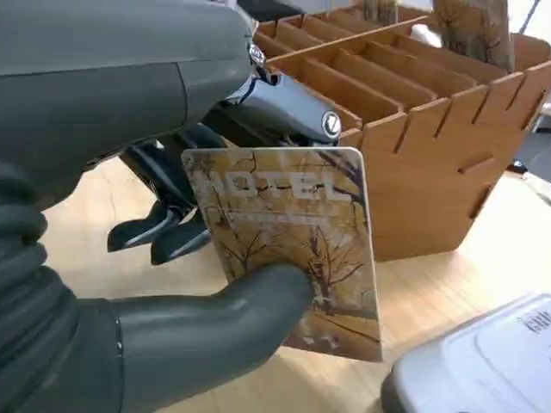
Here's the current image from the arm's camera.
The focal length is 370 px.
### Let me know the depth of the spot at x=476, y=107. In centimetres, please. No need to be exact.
Estimated at 19 cm.

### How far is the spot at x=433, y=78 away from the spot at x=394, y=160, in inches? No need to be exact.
Best guess: 2 in.

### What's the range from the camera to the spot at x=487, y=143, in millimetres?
Roughly 215 mm from the viewpoint.

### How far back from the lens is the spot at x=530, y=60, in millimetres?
Looks like 212 mm.

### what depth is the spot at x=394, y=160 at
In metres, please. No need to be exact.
I'd estimate 0.19 m.

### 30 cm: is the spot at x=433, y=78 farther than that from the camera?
No.

